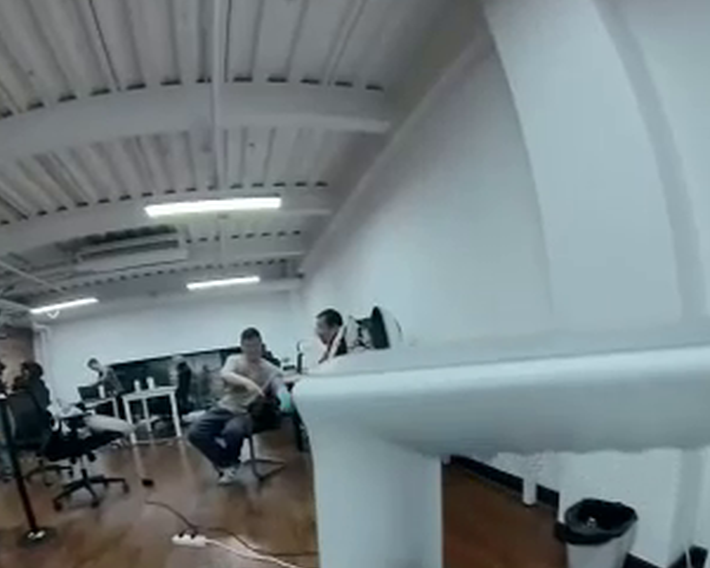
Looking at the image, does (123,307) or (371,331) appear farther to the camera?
(123,307)

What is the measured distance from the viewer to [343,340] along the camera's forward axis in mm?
1917

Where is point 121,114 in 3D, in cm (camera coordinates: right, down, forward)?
(-159.0, -129.9, 228.3)

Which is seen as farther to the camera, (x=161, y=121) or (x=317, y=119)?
(x=317, y=119)

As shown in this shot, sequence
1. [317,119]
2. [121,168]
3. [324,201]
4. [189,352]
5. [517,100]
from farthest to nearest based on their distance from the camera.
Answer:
[189,352]
[324,201]
[121,168]
[317,119]
[517,100]

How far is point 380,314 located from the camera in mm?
1971

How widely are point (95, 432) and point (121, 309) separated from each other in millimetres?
3091

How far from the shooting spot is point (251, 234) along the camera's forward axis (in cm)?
543.2

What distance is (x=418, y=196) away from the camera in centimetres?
281.9

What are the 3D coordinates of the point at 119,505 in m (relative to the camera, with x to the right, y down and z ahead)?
(-1.858, 1.595, 2.043)

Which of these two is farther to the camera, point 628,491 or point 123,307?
point 123,307

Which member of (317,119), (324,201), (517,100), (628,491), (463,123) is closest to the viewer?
(628,491)

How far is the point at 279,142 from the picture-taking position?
350.3cm

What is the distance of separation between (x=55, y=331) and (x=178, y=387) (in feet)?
7.224

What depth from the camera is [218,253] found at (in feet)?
17.664

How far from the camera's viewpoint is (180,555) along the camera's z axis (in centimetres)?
134.4

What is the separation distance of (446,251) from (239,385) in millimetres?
1917

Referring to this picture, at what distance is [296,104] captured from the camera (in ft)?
8.838

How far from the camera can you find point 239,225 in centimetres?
505.4

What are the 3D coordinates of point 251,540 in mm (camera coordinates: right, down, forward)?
(-558, 1325, 1489)

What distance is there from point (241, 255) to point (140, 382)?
2.513m

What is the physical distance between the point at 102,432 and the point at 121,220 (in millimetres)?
2460

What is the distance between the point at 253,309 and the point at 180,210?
2793 millimetres
